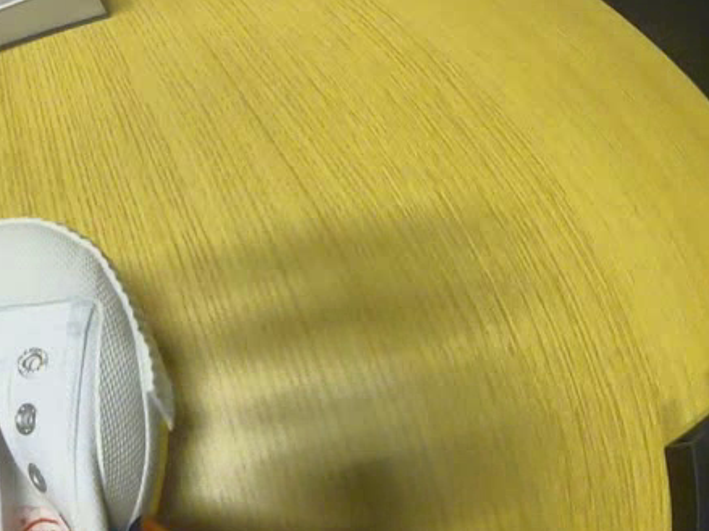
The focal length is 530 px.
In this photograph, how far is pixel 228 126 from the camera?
0.265 meters

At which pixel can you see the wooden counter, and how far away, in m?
[432,212], 0.256 m

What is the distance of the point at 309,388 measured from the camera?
8.37 inches

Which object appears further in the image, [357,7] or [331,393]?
[357,7]

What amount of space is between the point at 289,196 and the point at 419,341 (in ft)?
0.315

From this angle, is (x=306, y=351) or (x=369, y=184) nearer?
(x=306, y=351)

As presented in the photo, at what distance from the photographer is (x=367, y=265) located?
23.9 centimetres

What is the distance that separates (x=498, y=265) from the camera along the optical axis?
0.814ft

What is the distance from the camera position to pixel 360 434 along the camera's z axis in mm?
207

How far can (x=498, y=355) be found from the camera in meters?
0.230

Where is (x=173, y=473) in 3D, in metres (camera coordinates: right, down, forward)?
(-0.068, 0.097, 0.190)

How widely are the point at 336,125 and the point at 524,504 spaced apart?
22.2 cm

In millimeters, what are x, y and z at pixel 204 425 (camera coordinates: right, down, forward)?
(-58, 74, 200)

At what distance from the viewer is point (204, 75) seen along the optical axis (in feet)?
0.921

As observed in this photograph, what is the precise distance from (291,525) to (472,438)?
0.085 m

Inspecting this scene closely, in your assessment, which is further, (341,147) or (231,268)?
(341,147)

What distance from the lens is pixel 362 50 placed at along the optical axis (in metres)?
0.301

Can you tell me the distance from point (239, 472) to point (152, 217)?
14.0 centimetres
